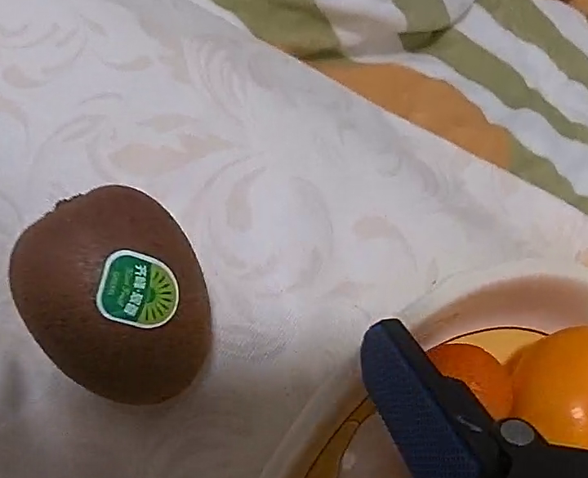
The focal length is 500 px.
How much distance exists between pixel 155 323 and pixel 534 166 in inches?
14.50

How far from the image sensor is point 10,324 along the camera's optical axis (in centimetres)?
14.3

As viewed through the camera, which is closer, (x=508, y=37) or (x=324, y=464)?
(x=324, y=464)

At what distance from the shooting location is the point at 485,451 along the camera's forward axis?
7.7 centimetres

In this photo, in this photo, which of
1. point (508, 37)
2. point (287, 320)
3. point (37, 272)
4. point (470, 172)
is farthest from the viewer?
point (508, 37)

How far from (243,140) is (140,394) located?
97mm

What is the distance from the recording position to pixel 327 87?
0.693 feet

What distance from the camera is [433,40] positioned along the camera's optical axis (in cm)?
46.6

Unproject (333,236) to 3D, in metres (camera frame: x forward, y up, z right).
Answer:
(0.178, 0.001, 0.014)

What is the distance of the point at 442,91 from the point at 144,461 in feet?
1.208

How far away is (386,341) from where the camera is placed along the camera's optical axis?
111 millimetres

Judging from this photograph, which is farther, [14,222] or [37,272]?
[14,222]

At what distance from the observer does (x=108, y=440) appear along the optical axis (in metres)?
0.142

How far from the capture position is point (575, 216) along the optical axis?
22.2 cm

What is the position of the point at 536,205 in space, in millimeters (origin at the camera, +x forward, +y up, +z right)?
(221, 12, 118)

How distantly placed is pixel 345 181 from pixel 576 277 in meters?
0.095

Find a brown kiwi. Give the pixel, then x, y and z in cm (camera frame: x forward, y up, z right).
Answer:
(111,301), at (11.6, -1.6, -4.4)

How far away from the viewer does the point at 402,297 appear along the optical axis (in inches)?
7.04
